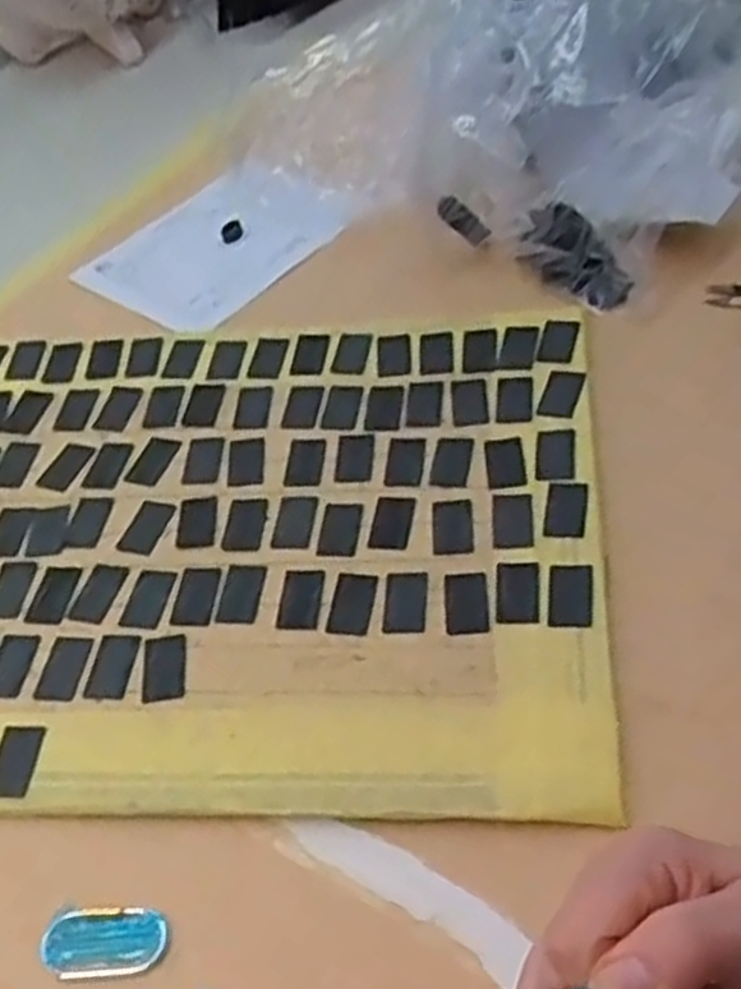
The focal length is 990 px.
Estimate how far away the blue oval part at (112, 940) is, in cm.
45.9
